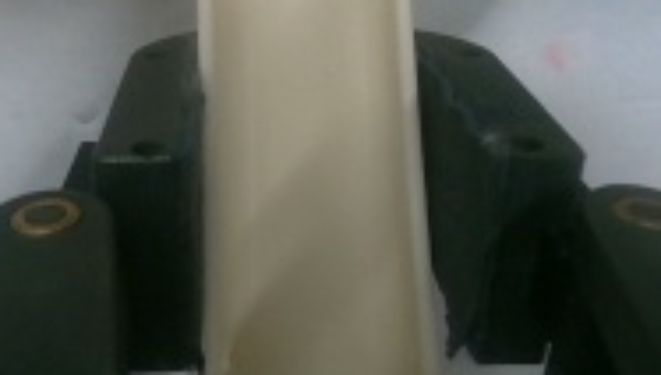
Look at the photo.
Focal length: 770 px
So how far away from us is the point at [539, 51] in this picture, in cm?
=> ~11.1 cm.
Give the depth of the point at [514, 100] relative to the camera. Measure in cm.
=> ~8.0 cm.
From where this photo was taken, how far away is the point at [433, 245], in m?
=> ~0.087 m.
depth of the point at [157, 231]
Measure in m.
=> ~0.067 m.
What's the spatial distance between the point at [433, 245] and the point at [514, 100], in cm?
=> ~1.8 cm.
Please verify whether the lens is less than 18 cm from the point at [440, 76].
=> Yes.
